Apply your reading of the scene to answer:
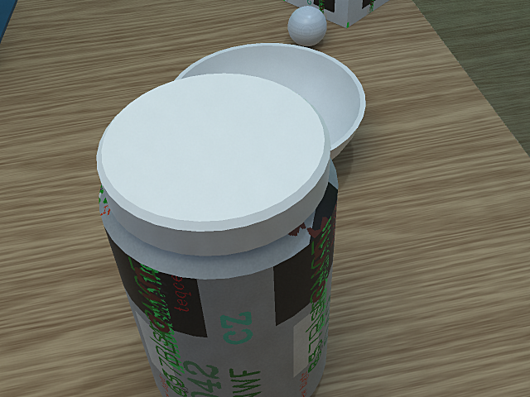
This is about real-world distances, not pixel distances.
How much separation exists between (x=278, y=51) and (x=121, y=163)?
9.27 inches

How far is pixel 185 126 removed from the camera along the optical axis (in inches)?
8.16

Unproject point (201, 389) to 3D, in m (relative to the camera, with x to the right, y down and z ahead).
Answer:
(-0.024, 0.072, 0.242)

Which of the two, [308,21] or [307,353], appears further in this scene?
[308,21]

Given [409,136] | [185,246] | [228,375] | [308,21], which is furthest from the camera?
[308,21]

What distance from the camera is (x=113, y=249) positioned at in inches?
8.19

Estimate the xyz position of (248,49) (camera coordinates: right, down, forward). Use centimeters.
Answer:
(-1.1, -9.6, 40.9)

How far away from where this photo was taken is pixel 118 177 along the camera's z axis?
0.629 feet

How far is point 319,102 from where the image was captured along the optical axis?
1.327 ft

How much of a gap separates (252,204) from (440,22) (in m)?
1.778

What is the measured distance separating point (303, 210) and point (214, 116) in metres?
0.046

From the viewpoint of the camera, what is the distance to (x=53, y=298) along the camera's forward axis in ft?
1.063

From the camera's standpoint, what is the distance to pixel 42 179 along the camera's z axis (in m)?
0.385

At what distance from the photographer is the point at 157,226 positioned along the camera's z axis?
0.181m

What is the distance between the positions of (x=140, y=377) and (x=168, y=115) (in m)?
0.139

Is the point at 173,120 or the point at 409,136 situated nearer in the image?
the point at 173,120

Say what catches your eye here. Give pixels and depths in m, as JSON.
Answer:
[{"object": "jar", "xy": [224, 233], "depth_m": 0.179}]

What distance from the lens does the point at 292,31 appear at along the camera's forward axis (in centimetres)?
45.9
